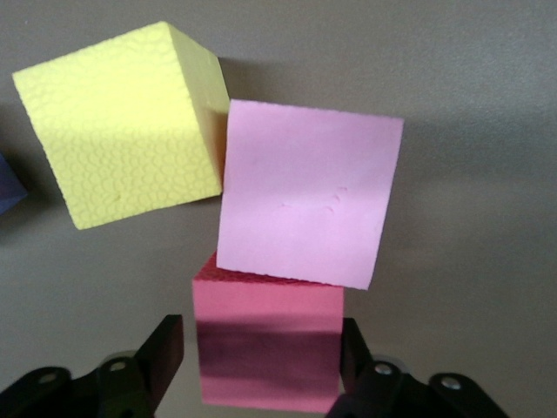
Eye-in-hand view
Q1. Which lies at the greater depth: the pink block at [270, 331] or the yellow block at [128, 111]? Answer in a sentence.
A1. Of the pink block at [270, 331] and the yellow block at [128, 111], the one sitting further away is the pink block.

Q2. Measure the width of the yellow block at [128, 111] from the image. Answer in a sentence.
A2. The yellow block at [128, 111] measures 7.8 cm across.

